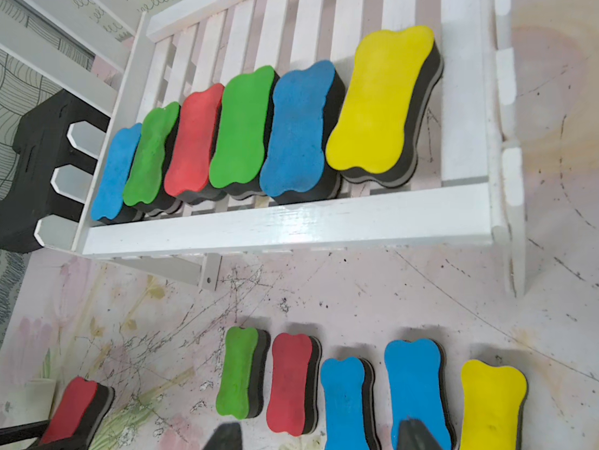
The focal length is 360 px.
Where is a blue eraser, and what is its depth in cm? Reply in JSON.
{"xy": [412, 360], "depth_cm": 25.3}
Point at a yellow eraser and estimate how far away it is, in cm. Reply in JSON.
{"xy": [495, 385], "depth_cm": 22.4}
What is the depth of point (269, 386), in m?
0.324
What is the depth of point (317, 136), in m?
0.177
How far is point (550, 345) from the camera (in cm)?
23.3
